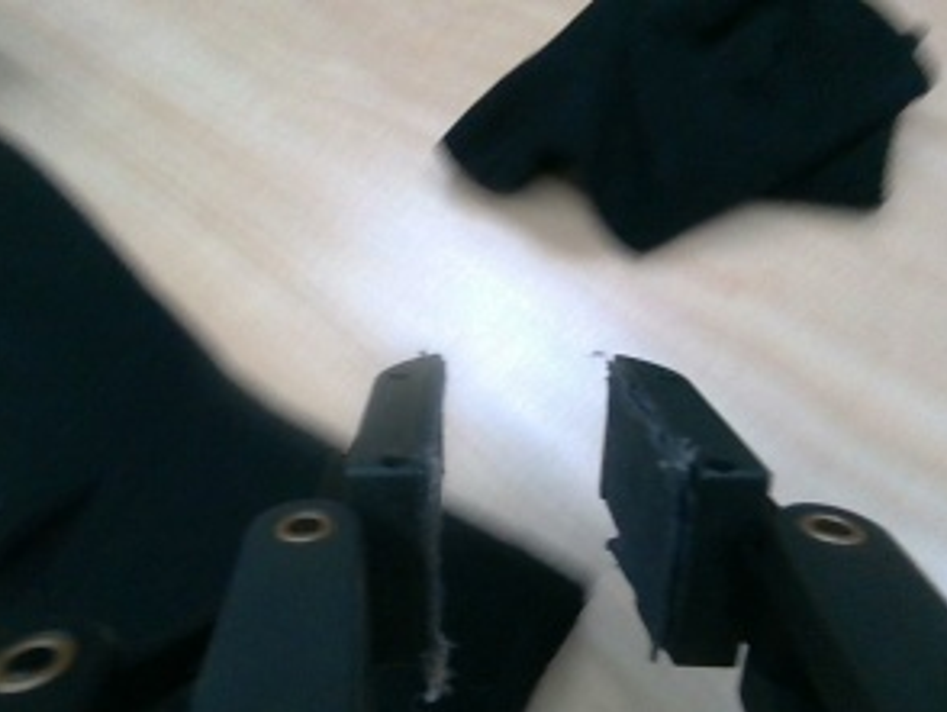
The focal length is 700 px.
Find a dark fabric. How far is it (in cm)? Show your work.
Pixel: (700, 104)
Opposite edges: (455, 125), (890, 125)
Span in the image = 890 - 455 = 435 px
Physical span ≈ 11.2 cm
Depth = focal length * physical span / span in the image = 700 * 11.2 / 435 = 18.0 cm
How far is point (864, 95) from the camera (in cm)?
17.7
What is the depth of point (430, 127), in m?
0.215
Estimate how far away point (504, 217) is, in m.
0.194
